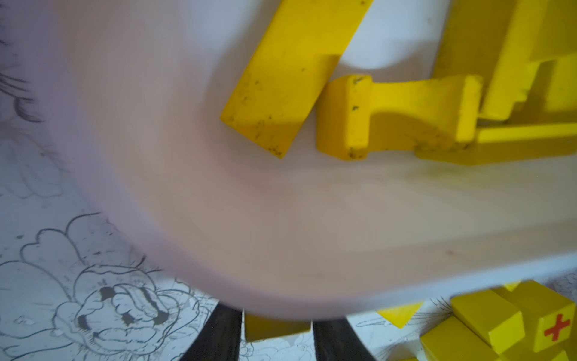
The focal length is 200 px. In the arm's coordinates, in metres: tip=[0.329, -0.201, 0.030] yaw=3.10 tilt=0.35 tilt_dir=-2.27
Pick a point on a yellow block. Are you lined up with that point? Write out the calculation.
Yellow block: at (311, 30)
Going straight down, the gripper lands at: (272, 268)
Offset right in the picture ≈ 0.013 m
Offset up in the picture ≈ 0.103 m
Picture right, in the arm's axes = (cos(yaw), sin(yaw)) = (cos(3.10), sin(3.10)) = (-0.999, 0.042)
Picture up, in the arm's axes = (-sin(yaw), cos(yaw)) = (-0.042, -0.999)
Move = offset right × picture right + offset up × picture up = 0.013 × (-0.999, 0.042) + 0.103 × (-0.042, -0.999) = (-0.017, -0.102) m
Target = tip + move = (0.329, -0.201) + (-0.017, -0.102) = (0.312, -0.303) m
Length of the move = √((-0.017)² + (-0.102)²) = 0.103 m
Lined up (within 0.02 m)? 0.103 ≥ 0.02, so no
